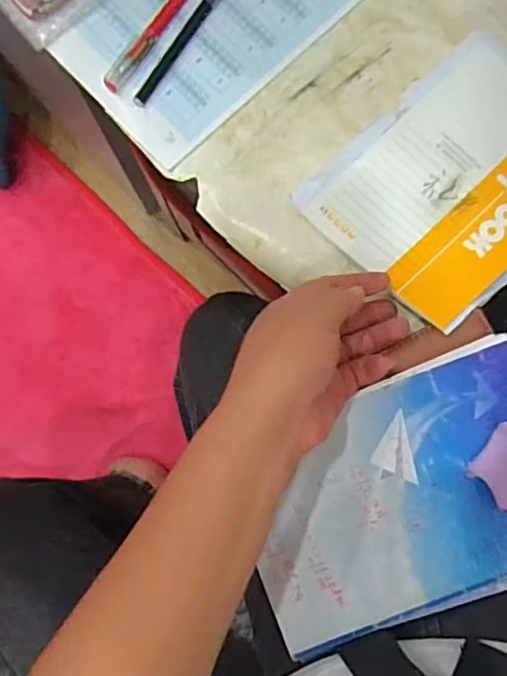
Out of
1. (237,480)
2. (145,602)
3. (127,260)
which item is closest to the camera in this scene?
(145,602)

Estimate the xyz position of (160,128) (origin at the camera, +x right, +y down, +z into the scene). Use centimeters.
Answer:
(-7.0, -16.0, 48.2)

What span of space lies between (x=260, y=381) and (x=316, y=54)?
0.300m

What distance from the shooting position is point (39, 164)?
111.5 cm

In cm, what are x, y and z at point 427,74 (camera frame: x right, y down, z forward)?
(13.4, -20.3, 47.9)

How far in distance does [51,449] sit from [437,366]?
813 millimetres

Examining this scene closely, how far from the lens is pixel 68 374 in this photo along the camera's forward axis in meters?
1.068

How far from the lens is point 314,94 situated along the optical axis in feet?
1.595

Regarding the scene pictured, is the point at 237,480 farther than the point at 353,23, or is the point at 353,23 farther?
the point at 353,23

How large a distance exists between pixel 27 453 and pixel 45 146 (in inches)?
21.29

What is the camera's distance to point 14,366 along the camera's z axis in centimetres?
106.7

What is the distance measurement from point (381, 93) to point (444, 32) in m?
0.070

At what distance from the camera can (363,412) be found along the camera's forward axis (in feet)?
1.328

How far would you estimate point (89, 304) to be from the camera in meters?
1.073

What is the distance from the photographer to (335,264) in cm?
45.9

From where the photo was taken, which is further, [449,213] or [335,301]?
[449,213]

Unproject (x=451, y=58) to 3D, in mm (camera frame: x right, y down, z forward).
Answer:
(153, -216, 480)

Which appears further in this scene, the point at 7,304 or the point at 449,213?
the point at 7,304

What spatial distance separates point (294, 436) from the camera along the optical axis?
12.80 inches

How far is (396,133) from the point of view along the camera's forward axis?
1.550 ft

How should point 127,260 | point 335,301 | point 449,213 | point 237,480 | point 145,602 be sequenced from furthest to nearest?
point 127,260 → point 449,213 → point 335,301 → point 237,480 → point 145,602

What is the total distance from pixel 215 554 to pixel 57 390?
2.745 ft

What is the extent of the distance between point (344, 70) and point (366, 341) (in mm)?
221
